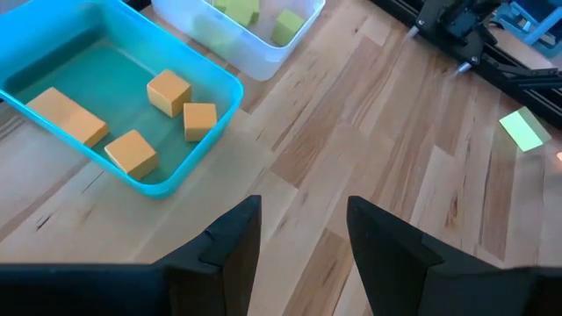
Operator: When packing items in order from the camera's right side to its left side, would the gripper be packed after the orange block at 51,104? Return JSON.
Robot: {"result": "no"}
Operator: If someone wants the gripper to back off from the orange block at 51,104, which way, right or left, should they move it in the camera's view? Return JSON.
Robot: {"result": "right"}
